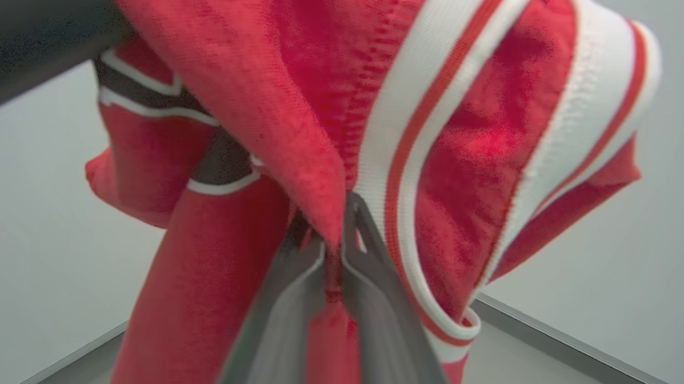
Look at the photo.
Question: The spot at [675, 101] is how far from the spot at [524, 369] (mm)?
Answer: Approximately 506 mm.

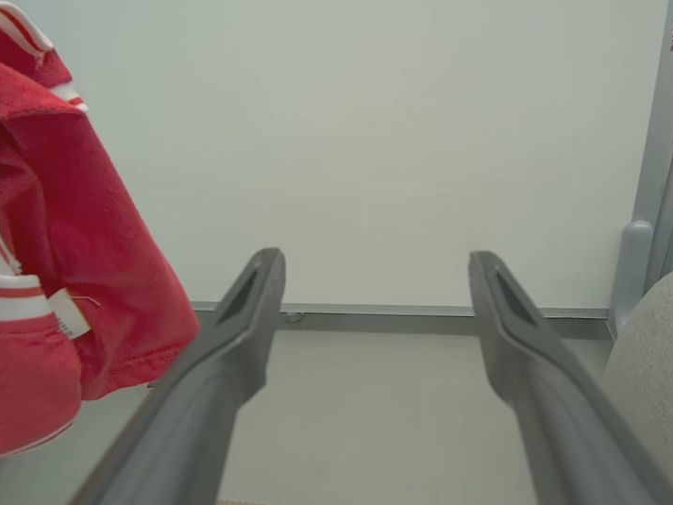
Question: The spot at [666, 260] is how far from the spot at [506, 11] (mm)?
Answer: Approximately 432 mm.

